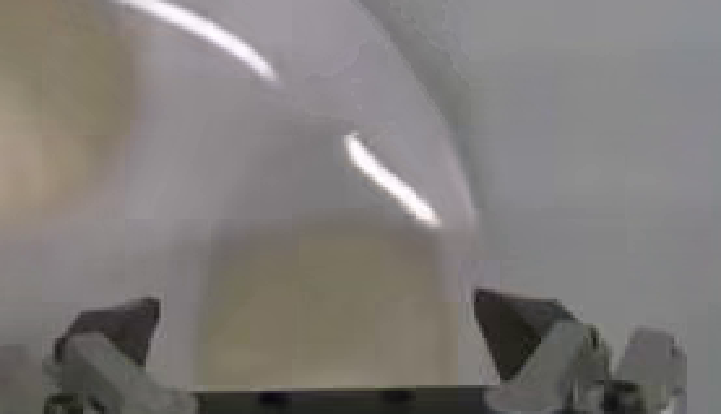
depth of pixel (115, 162) (inches): 11.3
pixel (180, 82) depth estimate (inches): 11.6
depth of pixel (337, 282) (inches): 11.9
estimated 3D distance, pixel (524, 253) to pixel (698, 227) (inches): 3.1
